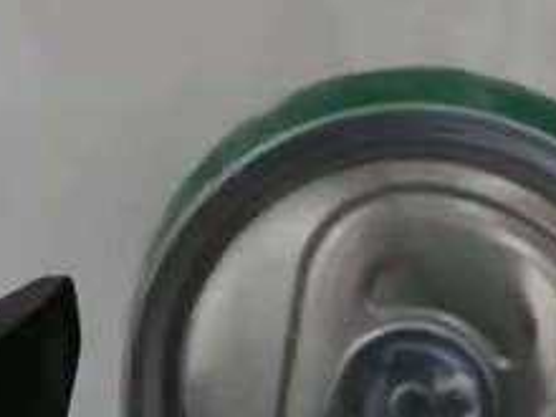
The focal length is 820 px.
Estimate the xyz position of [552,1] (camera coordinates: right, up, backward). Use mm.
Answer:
(65, 49, -191)

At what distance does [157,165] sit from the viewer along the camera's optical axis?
0.679 ft

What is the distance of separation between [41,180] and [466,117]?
157 mm

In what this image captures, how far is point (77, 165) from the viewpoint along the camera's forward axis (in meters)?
0.21

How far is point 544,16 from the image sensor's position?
0.629 ft

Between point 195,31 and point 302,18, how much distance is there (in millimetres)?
27

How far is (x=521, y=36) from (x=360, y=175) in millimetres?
129

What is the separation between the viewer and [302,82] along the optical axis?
0.20m

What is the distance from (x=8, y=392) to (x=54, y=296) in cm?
1.5

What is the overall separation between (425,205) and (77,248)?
0.484ft

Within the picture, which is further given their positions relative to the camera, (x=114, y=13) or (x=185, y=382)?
(x=114, y=13)

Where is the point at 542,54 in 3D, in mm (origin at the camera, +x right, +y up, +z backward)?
(63, 37, -192)

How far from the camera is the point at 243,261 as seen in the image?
82 mm

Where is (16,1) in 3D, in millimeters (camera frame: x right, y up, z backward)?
(-67, 54, -212)

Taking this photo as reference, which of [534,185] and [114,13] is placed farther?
[114,13]

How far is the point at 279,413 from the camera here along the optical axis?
82 millimetres

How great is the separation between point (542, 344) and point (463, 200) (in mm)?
16

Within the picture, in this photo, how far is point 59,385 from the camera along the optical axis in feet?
0.33

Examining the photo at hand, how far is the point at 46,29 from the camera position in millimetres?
211

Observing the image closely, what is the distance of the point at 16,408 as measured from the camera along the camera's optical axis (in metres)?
0.09
